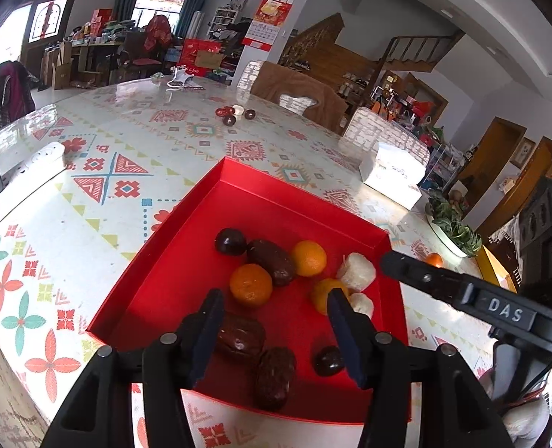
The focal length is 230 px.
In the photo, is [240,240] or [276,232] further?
[276,232]

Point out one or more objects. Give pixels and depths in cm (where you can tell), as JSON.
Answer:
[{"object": "brown date", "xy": [240, 336], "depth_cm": 13.0}, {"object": "patterned desk", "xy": [90, 205], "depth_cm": 18.1}, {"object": "red tray", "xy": [216, 180]}]

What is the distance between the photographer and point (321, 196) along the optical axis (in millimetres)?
352

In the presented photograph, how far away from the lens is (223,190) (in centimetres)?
26.7

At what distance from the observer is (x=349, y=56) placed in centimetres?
331.8

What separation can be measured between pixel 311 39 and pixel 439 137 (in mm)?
3098

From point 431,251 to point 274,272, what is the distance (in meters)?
0.368

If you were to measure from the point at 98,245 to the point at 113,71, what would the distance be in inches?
144.50

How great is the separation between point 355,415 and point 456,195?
3974 millimetres

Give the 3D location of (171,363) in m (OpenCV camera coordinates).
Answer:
(-0.035, 0.047, 0.061)

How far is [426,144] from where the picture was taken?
236.5 centimetres

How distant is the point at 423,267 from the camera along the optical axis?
0.120m

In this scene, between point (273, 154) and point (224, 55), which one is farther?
point (224, 55)

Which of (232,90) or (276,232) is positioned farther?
(232,90)

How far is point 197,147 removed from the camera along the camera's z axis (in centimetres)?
32.7

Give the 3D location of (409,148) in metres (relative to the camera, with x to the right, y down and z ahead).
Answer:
(0.587, -0.338, 0.854)

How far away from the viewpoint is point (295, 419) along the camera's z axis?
9.5 centimetres

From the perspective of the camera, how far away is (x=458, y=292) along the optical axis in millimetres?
80
